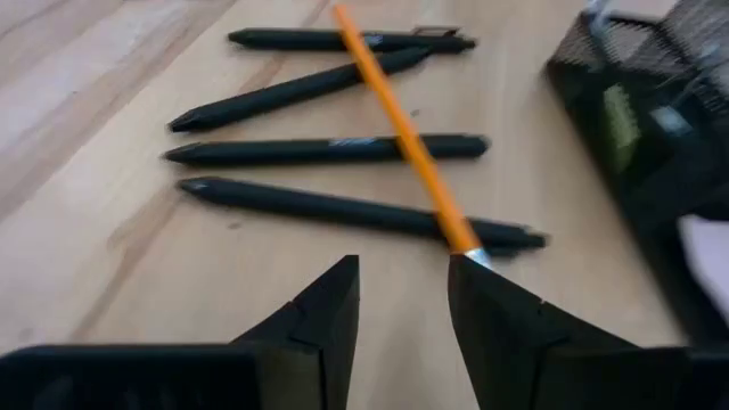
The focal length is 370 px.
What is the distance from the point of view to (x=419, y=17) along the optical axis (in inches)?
9.52

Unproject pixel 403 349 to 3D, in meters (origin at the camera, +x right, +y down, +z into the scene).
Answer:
(0.012, 0.047, 0.121)

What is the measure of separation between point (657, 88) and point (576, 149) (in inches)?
2.29

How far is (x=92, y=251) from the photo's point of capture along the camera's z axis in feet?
0.40

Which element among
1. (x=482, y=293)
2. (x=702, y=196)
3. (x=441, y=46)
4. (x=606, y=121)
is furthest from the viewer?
(x=441, y=46)

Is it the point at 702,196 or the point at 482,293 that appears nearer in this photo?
the point at 482,293

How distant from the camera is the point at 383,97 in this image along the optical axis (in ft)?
0.55

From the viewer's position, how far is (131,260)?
0.399 feet

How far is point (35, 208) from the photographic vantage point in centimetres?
12.6

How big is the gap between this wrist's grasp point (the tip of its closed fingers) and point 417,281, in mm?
28

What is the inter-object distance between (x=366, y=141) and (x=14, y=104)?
14.4 centimetres

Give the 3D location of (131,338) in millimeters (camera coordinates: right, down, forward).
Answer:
(-70, 39, 109)

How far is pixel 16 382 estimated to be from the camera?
1.40 inches

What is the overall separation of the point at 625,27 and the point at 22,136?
0.30 meters

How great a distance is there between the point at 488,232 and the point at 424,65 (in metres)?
0.12

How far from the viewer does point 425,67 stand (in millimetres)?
211

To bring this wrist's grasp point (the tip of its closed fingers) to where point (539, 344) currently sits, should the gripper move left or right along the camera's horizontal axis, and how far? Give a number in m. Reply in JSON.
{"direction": "right", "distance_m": 0.017}

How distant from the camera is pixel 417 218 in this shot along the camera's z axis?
0.14 m

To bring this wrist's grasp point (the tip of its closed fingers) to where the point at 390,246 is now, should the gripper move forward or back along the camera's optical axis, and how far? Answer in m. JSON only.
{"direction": "forward", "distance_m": 0.032}

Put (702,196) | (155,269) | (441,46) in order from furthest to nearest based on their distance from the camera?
1. (441,46)
2. (702,196)
3. (155,269)

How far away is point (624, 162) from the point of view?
172mm

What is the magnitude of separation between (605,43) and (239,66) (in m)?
0.19

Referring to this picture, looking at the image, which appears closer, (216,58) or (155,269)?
(155,269)

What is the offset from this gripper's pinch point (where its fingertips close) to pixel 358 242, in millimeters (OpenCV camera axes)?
(-14, -5, 31)

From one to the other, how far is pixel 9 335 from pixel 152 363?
0.11m

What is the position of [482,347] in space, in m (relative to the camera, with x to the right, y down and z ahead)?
(0.025, 0.031, 0.081)

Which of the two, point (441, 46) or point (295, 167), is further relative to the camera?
point (441, 46)
